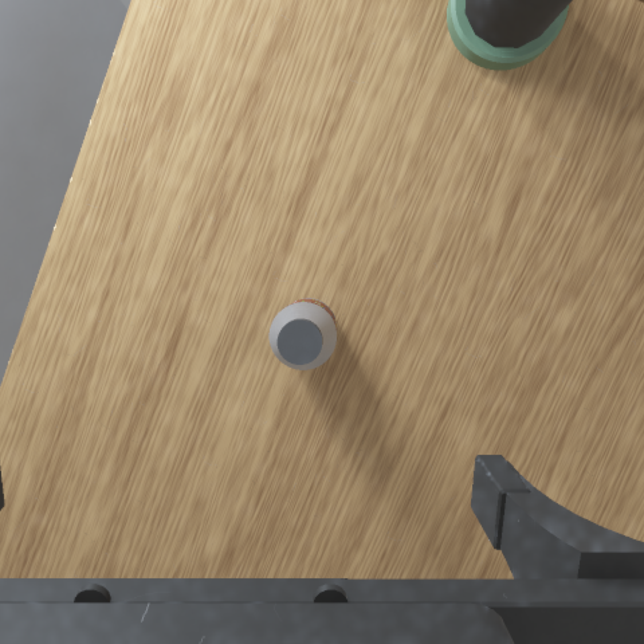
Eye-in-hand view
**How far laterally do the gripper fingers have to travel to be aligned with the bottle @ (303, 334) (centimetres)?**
right: 2.3

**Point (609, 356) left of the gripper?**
no

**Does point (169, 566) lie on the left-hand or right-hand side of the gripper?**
left

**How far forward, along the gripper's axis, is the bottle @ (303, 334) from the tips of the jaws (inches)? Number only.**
9.8

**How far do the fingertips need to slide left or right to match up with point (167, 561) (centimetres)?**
left: 9.8

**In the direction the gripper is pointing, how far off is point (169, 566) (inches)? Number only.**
13.4

